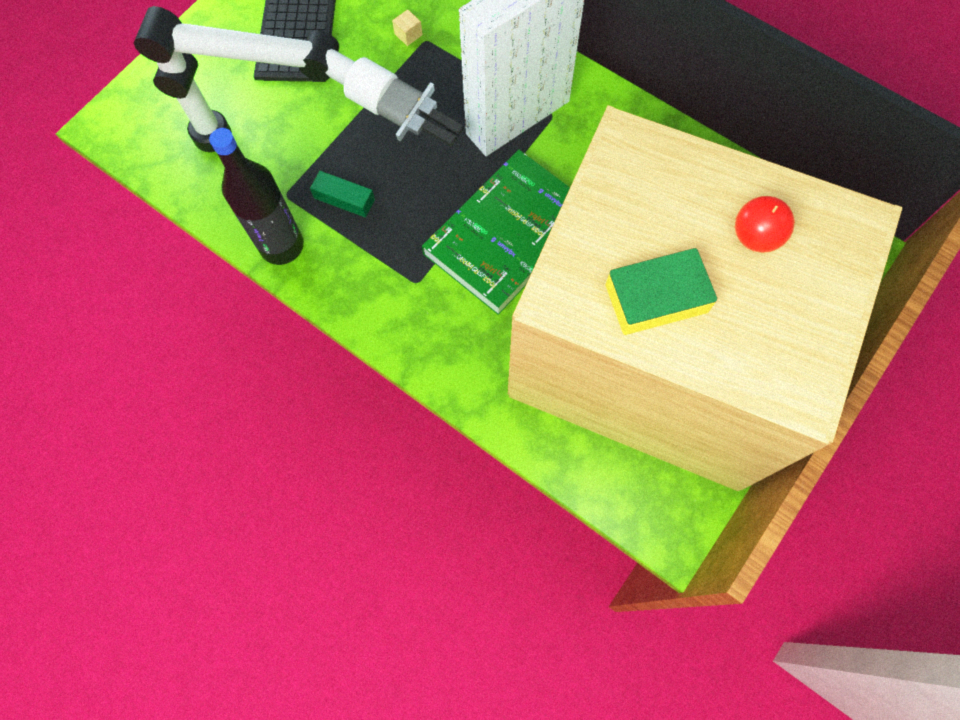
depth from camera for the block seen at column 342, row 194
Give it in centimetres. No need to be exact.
In camera coordinates, the block seen at column 342, row 194 has a depth of 128 centimetres.
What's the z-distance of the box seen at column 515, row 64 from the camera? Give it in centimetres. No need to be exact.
The z-distance from the camera to the box seen at column 515, row 64 is 117 centimetres.
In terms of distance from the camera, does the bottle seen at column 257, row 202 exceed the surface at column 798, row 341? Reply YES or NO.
YES
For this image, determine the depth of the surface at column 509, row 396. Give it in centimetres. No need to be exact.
The distance between the lens and the surface at column 509, row 396 is 120 centimetres.
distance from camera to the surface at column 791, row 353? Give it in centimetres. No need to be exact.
The camera is separated from the surface at column 791, row 353 by 87 centimetres.
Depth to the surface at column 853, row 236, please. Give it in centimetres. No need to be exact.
Seen from the camera, the surface at column 853, row 236 lies at a depth of 92 centimetres.
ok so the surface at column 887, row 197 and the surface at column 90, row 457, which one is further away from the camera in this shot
As for the surface at column 887, row 197 and the surface at column 90, row 457, the farther away is the surface at column 90, row 457.
